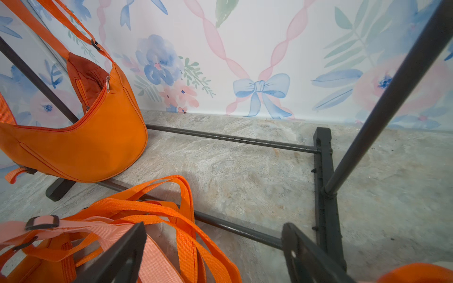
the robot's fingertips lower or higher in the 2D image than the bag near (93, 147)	Lower.
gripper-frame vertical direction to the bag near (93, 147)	Down.
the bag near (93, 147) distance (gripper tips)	15in.
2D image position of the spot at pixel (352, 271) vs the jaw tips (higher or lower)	Lower.
